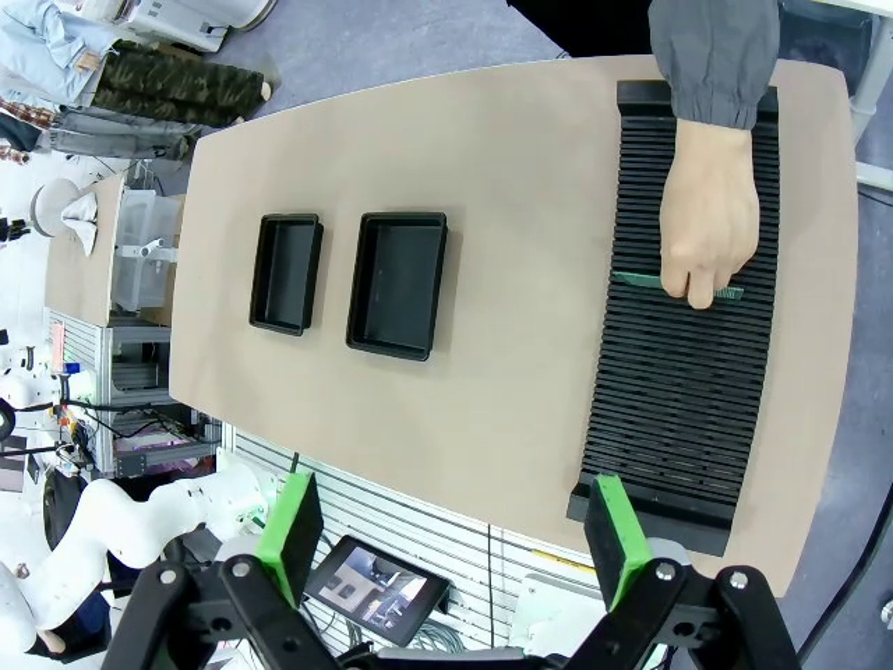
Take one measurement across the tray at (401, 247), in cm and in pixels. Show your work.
Physical size: about 19.1 cm
Opposite edges: (387, 355), (405, 212)
Size in pixels = sqrt((405 - 387)^2 + (355 - 212)^2) = 144 px
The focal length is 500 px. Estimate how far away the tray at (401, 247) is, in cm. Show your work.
Distance from the camera = focal length * physical size / size in pixels = 500 * 19.1 / 144 = 66.3 cm
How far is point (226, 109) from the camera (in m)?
2.06
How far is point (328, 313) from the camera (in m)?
0.75
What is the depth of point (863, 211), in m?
0.99
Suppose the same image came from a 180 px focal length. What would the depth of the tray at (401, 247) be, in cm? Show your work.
Distance from the camera = focal length * physical size / size in pixels = 180 * 19.1 / 144 = 23.9 cm
